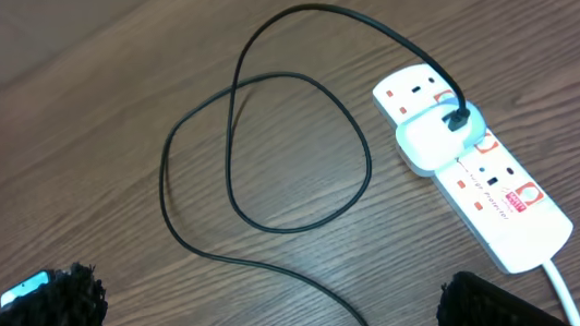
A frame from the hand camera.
| range to the white adapter at [435, 140] (inches) | 11.6 |
| camera proximity the socket at [484, 185] vs the spot at pixel [459, 37] | socket at [484, 185] |
| the spot at pixel [349, 86] observed depth (inches) | 15.4 |
| the spot at pixel [516, 193] depth (inches) | 11.7 |
| depth to the spot at pixel [119, 255] (inches) | 15.7 |
